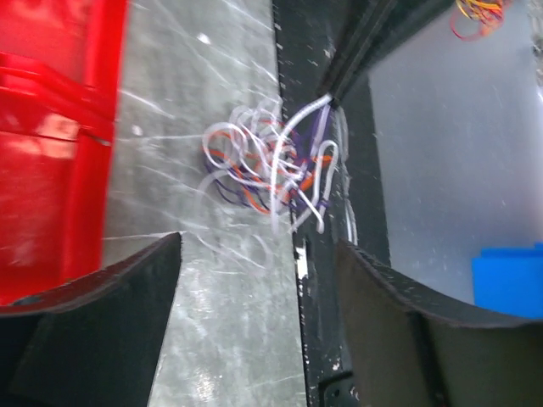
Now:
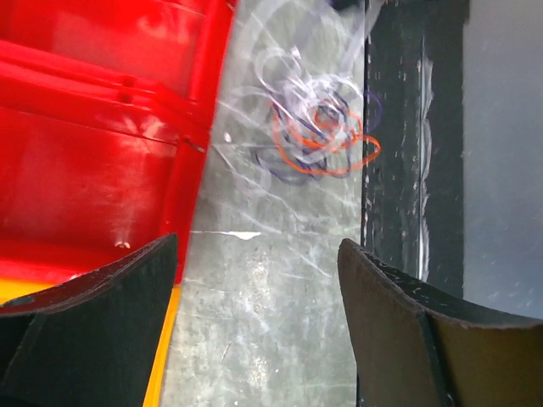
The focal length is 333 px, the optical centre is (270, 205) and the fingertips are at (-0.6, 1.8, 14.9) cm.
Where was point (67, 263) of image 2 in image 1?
out of view
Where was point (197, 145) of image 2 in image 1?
[100, 138]
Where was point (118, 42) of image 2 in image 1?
out of view
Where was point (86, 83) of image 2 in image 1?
out of view
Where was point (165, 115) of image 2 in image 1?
[54, 102]
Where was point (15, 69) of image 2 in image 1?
out of view
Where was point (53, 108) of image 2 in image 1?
out of view
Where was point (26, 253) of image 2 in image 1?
out of view
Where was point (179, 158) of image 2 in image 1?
[79, 155]
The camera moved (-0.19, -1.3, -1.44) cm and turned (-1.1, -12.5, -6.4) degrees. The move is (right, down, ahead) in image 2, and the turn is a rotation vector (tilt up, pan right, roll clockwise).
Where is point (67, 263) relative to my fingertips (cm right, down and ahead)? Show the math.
Same point in image 1: out of view, so can't triangulate
Estimated depth ≈ 20.1 cm
Right of the camera = (x − centre x) × depth ÷ focal length = (67 − 270) × 20.1 ÷ 333 = -12.3 cm
Down from the camera = (y − centre y) × depth ÷ focal length = (263 − 205) × 20.1 ÷ 333 = 3.5 cm
Offset = (right, down, depth) − fingertips = (-12.3, 3.5, 20.1) − (-0.6, 1.8, 14.9) = (-11.7, 1.7, 5.2) cm
Between the fingers? no
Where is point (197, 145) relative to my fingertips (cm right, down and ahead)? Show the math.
Same point in image 1: (100, 138)
Lens distortion: small
Without the rotation = (100, 138) rotated by (1.1, 12.5, 6.4) degrees = (191, 123)
Disparity in y = 123 − 145 = -22 px
Pixels from centre = 123 − 205 = -82 px
Depth = (focal length × move down − pixels from centre × move ahead) ÷ disparity = (333 × (-1.3) − (-82) × (-1.44)) ÷ (-22) = (-432.9 − 118.08) ÷ (-22) = -550.98 ÷ (-22) = 25.0 cm
Right of the camera = (x − centre x) × depth ÷ focal length = (197 − 270) × 25.0 ÷ 333 = -5.5 cm
Down from the camera = (y − centre y) × depth ÷ focal length = (145 − 205) × 25.0 ÷ 333 = -4.5 cm
Offset = (right, down, depth) − fingertips = (-5.5, -4.5, 25.0) − (-0.6, 1.8, 14.9) = (-4.9, -6.3, 10.1) cm
Between the fingers? no
